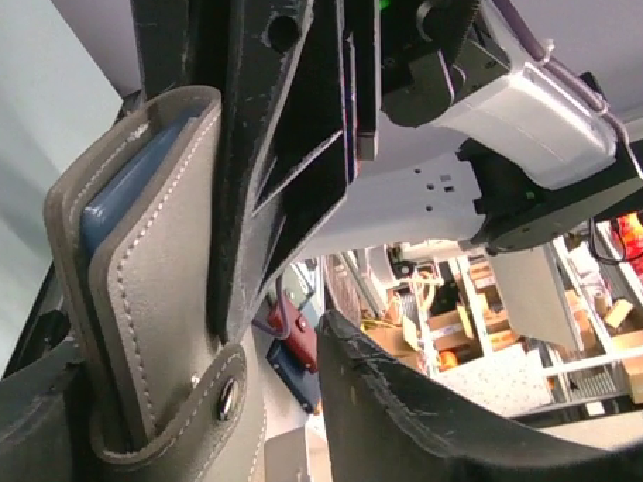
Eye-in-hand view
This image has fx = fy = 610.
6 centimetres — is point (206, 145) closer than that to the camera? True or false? false
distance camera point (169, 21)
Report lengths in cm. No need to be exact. 16
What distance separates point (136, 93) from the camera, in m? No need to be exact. 0.73
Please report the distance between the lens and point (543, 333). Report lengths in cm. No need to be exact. 113
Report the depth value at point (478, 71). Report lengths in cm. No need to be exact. 31
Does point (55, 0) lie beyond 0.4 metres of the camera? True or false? true
